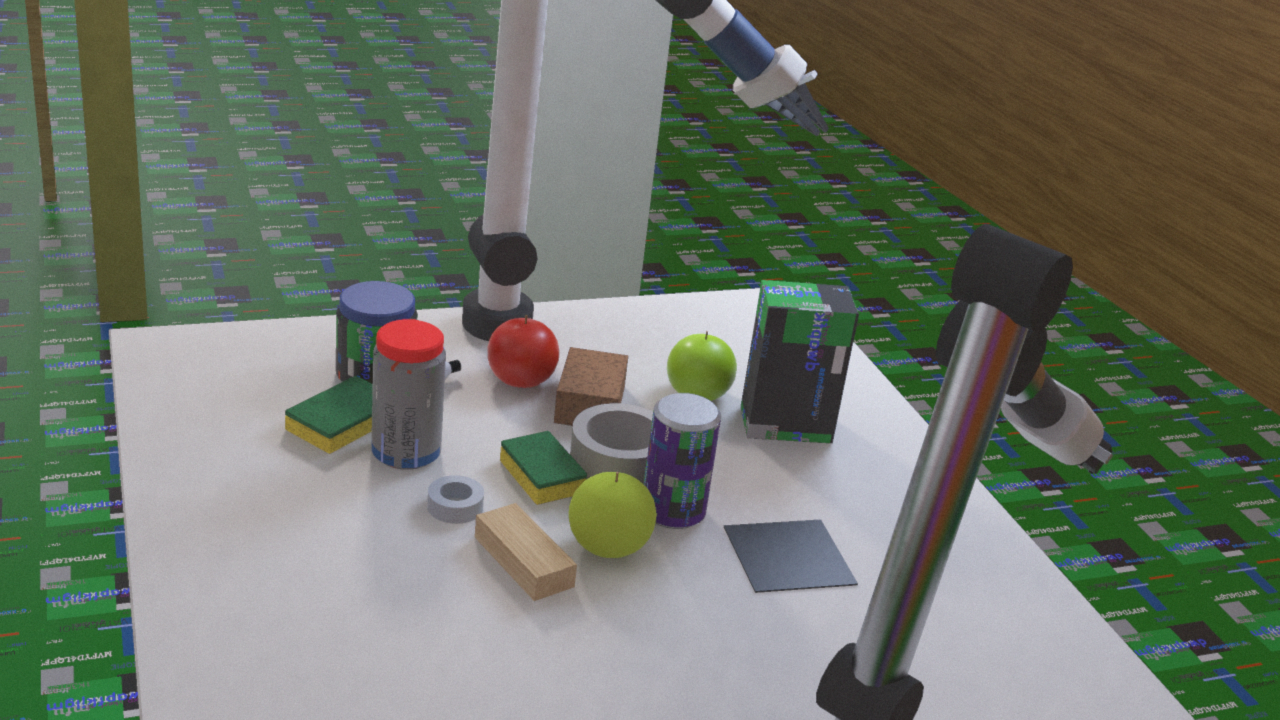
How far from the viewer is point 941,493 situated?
3.511 ft

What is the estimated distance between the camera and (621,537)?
1.379m

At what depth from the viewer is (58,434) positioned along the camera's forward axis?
120.77 inches

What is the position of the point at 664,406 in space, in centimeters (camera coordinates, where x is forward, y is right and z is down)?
(143.7, 2.4, 4.5)

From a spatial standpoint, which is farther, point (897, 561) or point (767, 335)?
point (767, 335)

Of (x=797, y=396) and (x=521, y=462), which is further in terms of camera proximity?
(x=797, y=396)

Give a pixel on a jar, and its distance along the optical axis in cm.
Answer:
[408,394], 146.0 cm

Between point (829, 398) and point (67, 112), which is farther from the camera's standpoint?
point (67, 112)

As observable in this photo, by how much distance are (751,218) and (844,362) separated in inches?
112.18

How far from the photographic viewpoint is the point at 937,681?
1.317 m

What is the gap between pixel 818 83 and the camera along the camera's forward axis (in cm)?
534.9

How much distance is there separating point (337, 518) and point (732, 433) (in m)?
0.450

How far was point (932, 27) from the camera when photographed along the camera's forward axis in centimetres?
472.6

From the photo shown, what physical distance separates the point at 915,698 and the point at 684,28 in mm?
5086

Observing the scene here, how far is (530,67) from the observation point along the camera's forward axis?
1.613 metres

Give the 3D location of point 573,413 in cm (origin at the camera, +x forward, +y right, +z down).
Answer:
(160.8, -7.2, 5.8)

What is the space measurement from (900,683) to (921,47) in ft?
12.907

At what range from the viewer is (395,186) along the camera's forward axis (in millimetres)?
4330
